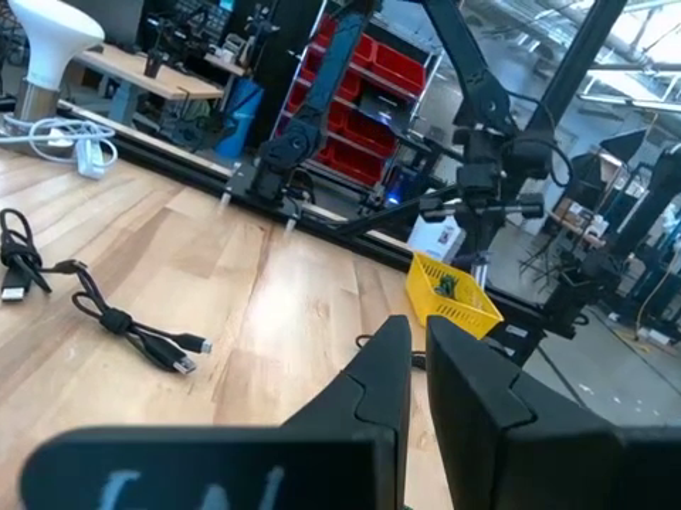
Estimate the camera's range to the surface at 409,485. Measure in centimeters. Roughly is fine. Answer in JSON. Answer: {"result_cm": 34}
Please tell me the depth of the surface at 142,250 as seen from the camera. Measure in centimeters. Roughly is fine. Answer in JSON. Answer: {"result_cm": 50}
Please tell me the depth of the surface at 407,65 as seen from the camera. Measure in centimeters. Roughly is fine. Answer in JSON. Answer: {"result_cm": 373}
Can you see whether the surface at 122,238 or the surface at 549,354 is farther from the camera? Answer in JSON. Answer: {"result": "surface at 549,354"}
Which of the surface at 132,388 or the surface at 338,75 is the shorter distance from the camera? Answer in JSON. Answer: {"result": "surface at 132,388"}
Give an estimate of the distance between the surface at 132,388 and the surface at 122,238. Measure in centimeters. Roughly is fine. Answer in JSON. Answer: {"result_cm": 23}
